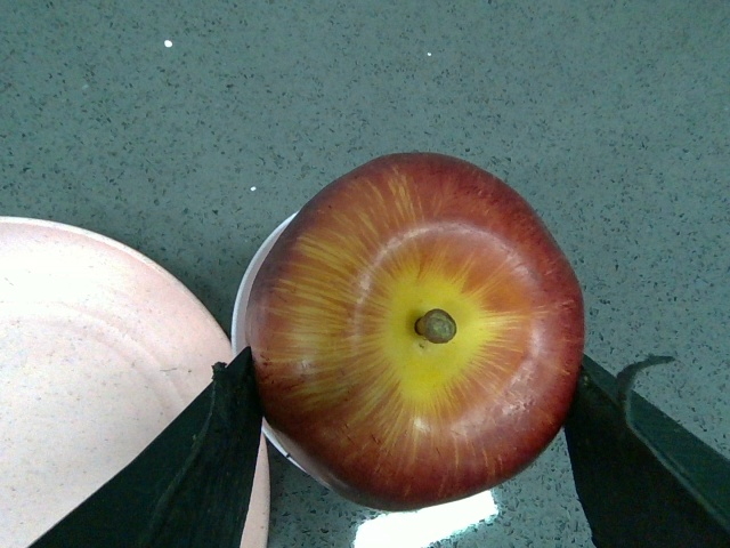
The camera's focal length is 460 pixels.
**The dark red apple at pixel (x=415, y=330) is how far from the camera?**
85 mm

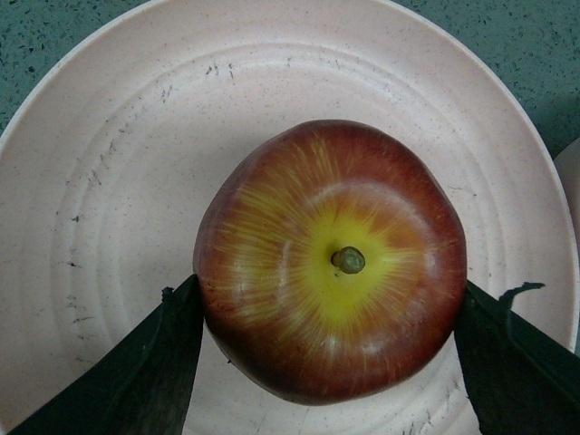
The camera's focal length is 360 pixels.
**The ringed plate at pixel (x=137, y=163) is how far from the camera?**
147 mm

